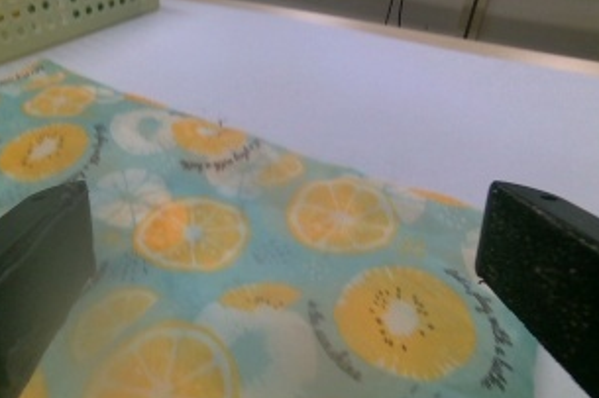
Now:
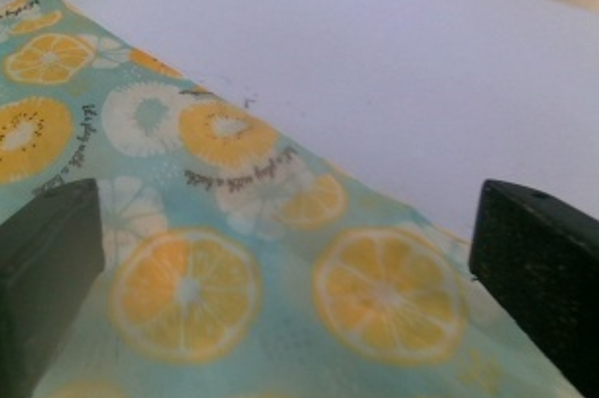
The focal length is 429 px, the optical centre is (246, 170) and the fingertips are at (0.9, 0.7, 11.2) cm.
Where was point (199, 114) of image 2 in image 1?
[186, 124]
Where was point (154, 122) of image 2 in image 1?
[152, 132]
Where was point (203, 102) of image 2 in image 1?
[188, 119]
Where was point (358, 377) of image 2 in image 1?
[327, 264]
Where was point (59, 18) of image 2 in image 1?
[62, 77]
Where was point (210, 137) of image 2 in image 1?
[197, 137]
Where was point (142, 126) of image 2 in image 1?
[143, 135]
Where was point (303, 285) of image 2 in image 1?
[280, 221]
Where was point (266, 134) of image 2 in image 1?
[238, 133]
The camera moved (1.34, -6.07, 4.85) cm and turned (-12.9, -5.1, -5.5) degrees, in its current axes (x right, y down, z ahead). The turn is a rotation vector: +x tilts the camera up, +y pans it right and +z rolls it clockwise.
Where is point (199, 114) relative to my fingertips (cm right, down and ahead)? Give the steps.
Same point in image 1: (186, 124)
Lens distortion: small
Without the rotation = (186, 124) rotated by (12.9, 5.1, 5.5) degrees = (232, 19)
Shift in y = 19 - 114 = -95 px
Pixels from centre = 19 - 170 = -151 px
Depth = (focal length * move down - pixels from centre * move ahead) / shift = (429 * (-6.07) - (-151) * 4.85) / (-95) = (-2604.03 - (-732.35)) / (-95) = -1871.68 / (-95) = 19.7 cm
Right of the camera = (x - centre x) * depth / focal length = (199 - 246) * 19.7 / 429 = -2.2 cm
Down from the camera = (y - centre y) * depth / focal length = (114 - 170) * 19.7 / 429 = -2.6 cm
Offset = (right, down, depth) - fingertips = (-2.2, -2.6, 19.7) - (0.9, 0.7, 11.2) = (-3.1, -3.3, 8.5) cm
Would closing now pinch that exact spot? no
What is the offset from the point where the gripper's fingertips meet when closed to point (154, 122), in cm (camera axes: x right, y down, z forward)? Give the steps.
Same point in image 1: (152, 132)
Lens distortion: small
Without the rotation = (152, 132) rotated by (12.9, 5.1, 5.5) degrees = (197, 25)
Shift in y = 25 - 122 = -97 px
Pixels from centre = 25 - 170 = -145 px
Depth = (focal length * move down - pixels from centre * move ahead) / shift = (429 * (-6.07) - (-145) * 4.85) / (-97) = (-2604.03 - (-703.25)) / (-97) = -1900.78 / (-97) = 19.6 cm
Right of the camera = (x - centre x) * depth / focal length = (154 - 246) * 19.6 / 429 = -4.2 cm
Down from the camera = (y - centre y) * depth / focal length = (122 - 170) * 19.6 / 429 = -2.2 cm
Offset = (right, down, depth) - fingertips = (-4.2, -2.2, 19.6) - (0.9, 0.7, 11.2) = (-5.1, -2.9, 8.4) cm
Would closing now pinch that exact spot? no
